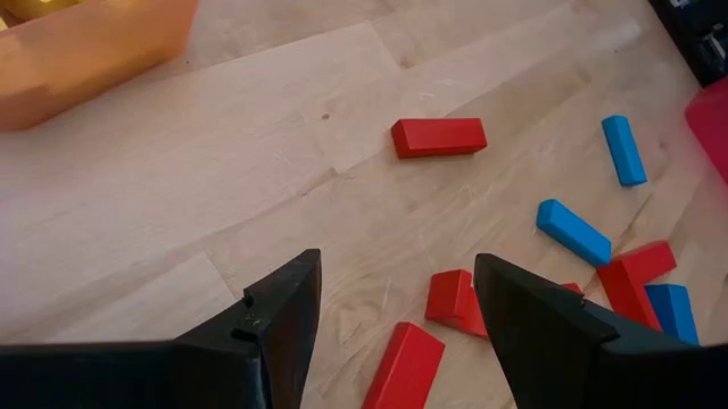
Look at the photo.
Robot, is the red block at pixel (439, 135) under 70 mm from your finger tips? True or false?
False.
